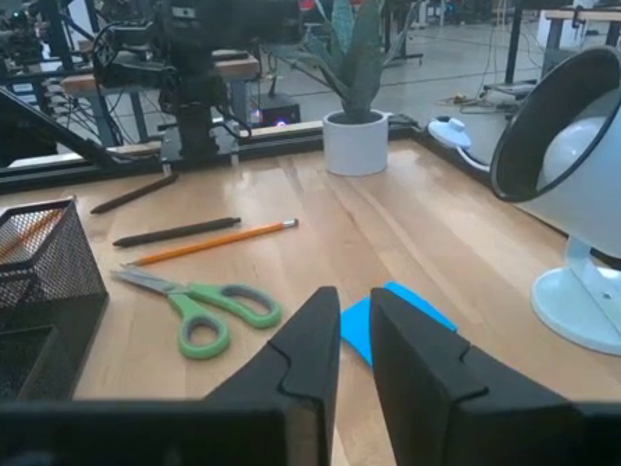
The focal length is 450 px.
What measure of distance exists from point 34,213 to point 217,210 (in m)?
0.26

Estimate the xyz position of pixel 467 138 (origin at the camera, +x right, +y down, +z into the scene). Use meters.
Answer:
(0.228, -0.137, 0.652)

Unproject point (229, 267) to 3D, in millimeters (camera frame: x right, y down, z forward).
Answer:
(-81, 35, 454)

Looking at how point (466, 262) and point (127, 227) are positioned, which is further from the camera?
point (127, 227)

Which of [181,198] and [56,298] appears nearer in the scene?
[56,298]

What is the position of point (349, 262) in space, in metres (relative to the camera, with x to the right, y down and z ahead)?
(0.039, 0.029, 0.448)

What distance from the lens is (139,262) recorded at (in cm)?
47.2

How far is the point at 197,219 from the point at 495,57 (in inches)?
148.30

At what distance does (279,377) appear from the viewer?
0.06 meters

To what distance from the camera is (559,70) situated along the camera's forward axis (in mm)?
302

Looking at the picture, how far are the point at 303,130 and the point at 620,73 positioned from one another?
59.2cm

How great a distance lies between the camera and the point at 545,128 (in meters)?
0.33

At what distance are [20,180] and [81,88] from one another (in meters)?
0.84

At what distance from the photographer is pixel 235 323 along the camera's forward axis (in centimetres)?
37.6

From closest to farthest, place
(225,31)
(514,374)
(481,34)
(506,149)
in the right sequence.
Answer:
(514,374) < (506,149) < (225,31) < (481,34)

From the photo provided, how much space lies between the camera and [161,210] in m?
0.60

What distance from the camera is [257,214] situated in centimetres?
56.1

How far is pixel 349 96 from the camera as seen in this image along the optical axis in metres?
0.62

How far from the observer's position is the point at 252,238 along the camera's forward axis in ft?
1.66

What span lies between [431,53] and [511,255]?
12.865ft

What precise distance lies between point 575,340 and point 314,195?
36.0 centimetres

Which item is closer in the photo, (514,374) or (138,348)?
(514,374)

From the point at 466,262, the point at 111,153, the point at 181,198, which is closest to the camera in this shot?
the point at 466,262
